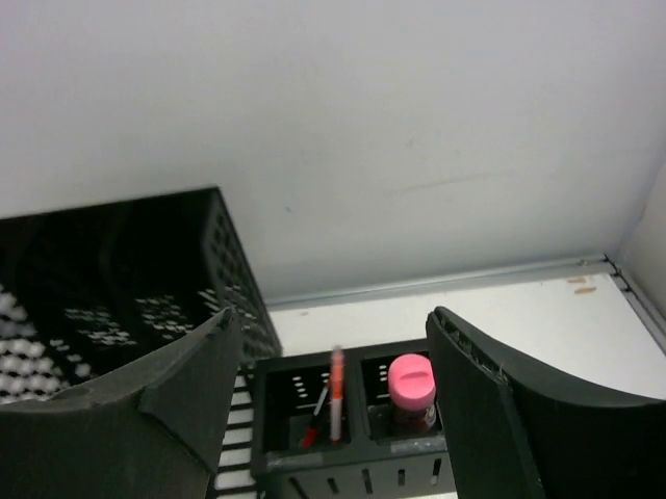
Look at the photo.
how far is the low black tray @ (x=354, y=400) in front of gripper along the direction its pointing Looks like 2.4in.
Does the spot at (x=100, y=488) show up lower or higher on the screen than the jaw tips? In the image, the spot at (x=100, y=488) appears lower than the jaw tips.
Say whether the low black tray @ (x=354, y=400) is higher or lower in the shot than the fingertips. The low black tray @ (x=354, y=400) is lower in the shot.
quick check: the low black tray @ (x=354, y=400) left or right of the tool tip Right.
